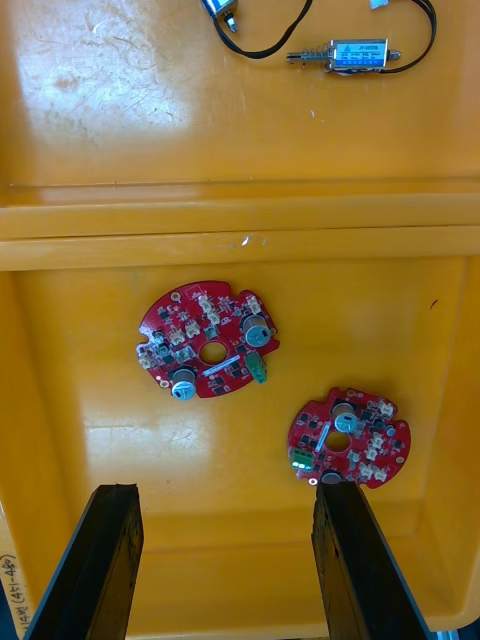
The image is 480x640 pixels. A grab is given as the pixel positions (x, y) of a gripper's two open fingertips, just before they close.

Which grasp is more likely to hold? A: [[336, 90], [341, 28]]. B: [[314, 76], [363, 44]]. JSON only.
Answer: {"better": "A", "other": "finger_hits_object"}

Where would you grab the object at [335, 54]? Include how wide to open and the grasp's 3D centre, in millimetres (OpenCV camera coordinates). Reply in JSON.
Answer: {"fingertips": [[331, 95], [335, 22]], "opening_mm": 35, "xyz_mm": [57, -138, 215]}

